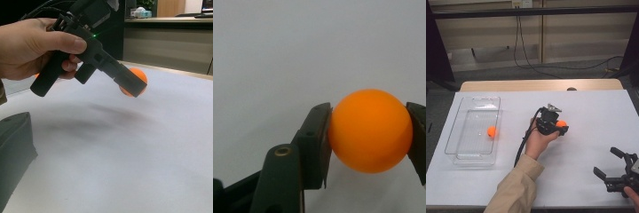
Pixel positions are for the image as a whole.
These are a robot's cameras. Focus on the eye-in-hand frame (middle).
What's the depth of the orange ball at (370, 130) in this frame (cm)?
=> 7
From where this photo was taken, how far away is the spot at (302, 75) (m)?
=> 0.18
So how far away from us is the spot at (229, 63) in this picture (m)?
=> 0.18
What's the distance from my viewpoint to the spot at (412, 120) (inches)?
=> 3
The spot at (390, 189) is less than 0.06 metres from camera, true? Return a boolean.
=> False
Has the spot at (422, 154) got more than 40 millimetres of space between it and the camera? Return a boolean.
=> True
